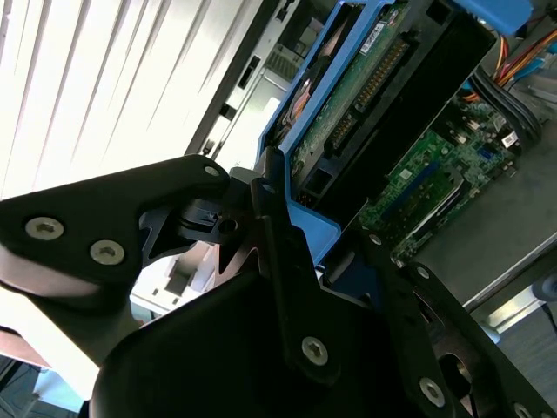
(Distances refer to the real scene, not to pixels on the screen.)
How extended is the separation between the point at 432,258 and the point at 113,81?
494mm

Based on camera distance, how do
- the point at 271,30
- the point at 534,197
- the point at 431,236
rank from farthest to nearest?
the point at 431,236
the point at 534,197
the point at 271,30

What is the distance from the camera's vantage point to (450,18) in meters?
0.108

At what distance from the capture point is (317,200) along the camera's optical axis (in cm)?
13.8

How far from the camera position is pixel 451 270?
1.449ft

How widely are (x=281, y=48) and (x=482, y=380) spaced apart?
9.76 inches

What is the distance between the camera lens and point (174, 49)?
41.8cm

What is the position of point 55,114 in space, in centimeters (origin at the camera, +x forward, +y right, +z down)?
(47.0, -30.7, -12.7)

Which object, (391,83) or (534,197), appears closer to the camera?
(391,83)

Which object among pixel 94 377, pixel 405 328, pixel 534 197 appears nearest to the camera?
pixel 94 377

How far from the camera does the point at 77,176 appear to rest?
1.695 ft

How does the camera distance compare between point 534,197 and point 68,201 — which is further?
point 534,197

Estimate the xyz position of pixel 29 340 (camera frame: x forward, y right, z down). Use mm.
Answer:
(69, -51, 27)

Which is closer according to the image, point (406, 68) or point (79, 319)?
point (79, 319)

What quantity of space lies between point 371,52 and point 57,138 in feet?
1.662

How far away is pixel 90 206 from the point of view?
78mm

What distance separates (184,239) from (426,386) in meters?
0.078

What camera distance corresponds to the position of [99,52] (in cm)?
42.5

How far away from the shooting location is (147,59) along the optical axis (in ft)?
1.396

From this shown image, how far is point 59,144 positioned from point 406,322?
0.547 m

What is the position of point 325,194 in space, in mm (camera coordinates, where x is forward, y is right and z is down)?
(137, 19, -5)

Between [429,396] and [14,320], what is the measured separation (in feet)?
0.279

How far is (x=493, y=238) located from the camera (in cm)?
40.8
